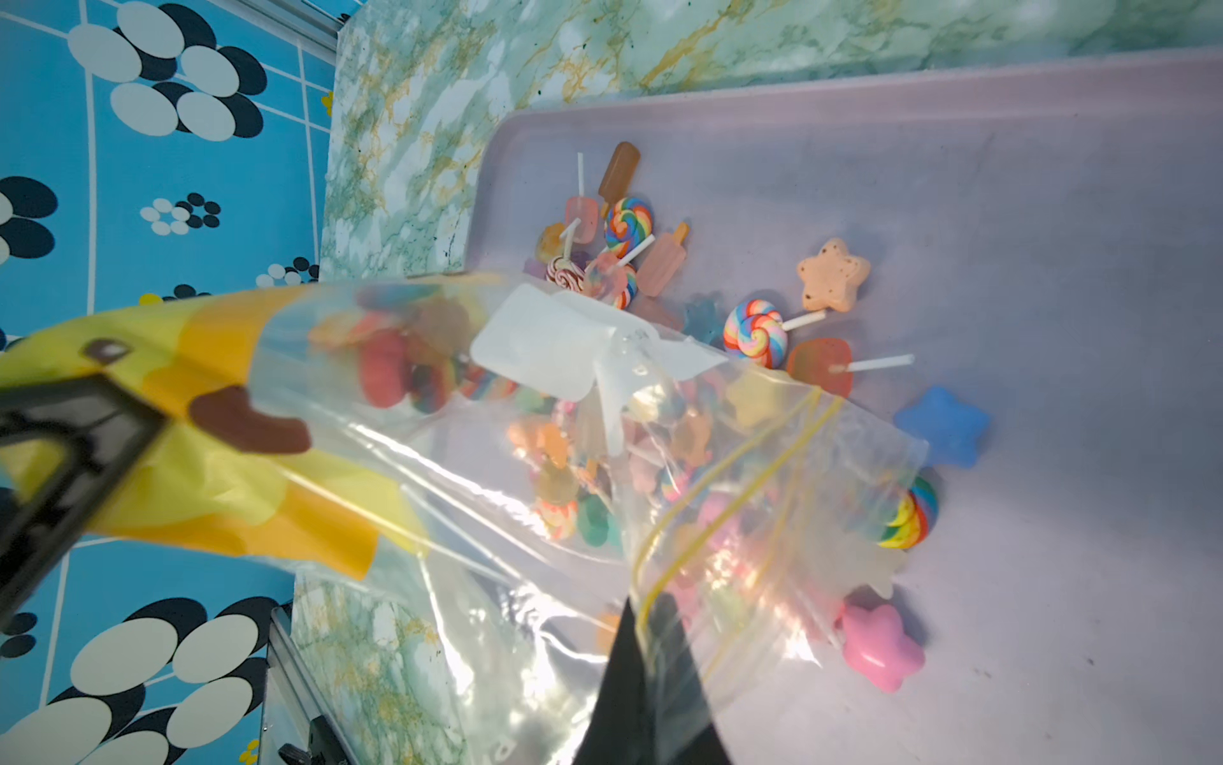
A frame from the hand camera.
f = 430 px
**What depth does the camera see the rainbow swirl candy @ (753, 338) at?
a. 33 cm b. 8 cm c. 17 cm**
c.

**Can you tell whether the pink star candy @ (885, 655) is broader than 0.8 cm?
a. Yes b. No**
a.

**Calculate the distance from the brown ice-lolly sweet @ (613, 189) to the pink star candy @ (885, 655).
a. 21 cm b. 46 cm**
a.

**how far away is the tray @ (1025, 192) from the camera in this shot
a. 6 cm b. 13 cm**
b.

